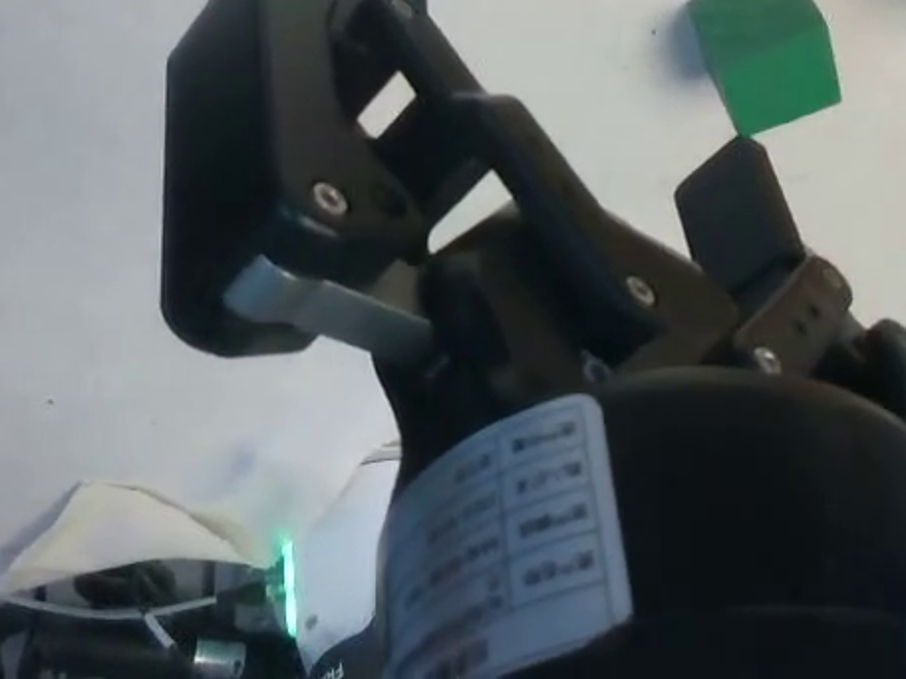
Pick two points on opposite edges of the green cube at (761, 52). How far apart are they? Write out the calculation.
Actual size: about 5.4 cm
Endpoints: (709, 73), (827, 26)
Size in the image = sqrt((827 - 709)^2 + (73 - 26)^2) = 127 px
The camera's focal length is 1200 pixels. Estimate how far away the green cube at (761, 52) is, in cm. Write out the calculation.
Distance = focal length * actual size / size in the image = 1200 * 5.4 / 127 = 51.0 cm
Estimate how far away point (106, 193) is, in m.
0.617
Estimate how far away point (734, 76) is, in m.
0.544
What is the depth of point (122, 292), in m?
0.671
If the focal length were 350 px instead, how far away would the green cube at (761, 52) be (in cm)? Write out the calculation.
Distance = focal length * actual size / size in the image = 350 * 5.4 / 127 = 14.9 cm
